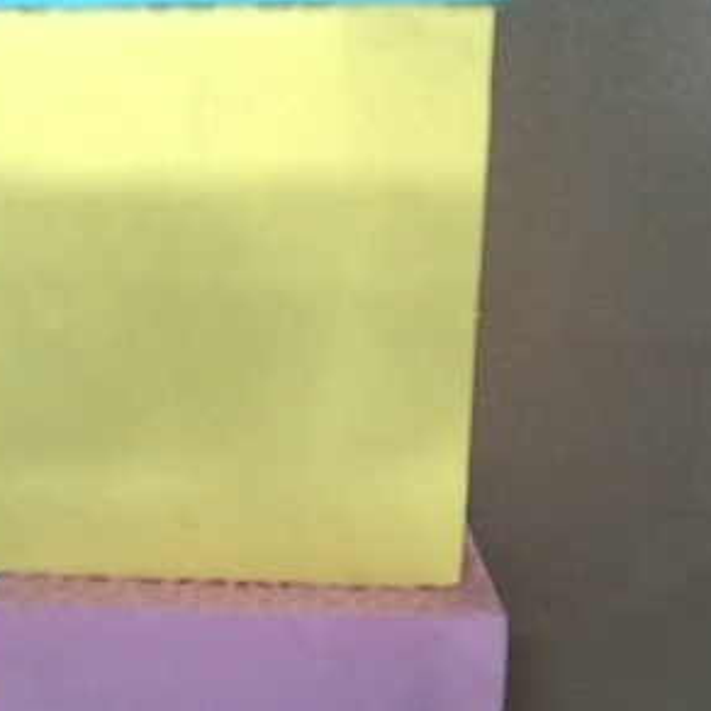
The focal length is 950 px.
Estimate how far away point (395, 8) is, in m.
0.090
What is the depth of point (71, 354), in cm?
10.1
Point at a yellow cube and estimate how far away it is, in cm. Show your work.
Pixel: (200, 222)
Edges: (193, 10), (193, 578)
Apparent size = 578 - 10 = 568 px
True size ≈ 5.9 cm
Distance = focal length * true size / apparent size = 950 * 5.9 / 568 = 9.9 cm
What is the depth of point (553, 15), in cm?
14.3
